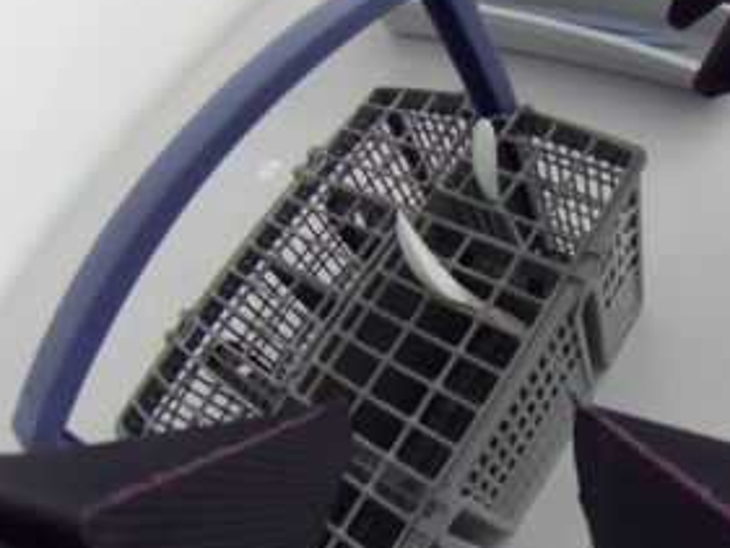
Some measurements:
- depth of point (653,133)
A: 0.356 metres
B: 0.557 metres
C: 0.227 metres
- A
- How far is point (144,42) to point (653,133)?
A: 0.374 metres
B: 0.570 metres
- B
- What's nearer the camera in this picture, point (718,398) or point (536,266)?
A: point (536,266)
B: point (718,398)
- A
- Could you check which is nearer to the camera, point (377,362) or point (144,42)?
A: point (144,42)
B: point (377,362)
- B
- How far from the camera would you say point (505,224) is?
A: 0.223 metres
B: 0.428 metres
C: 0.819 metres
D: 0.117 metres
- A
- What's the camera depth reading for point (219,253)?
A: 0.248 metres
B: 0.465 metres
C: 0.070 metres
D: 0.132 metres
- B
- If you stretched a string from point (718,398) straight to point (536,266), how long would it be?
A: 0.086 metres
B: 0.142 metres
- B
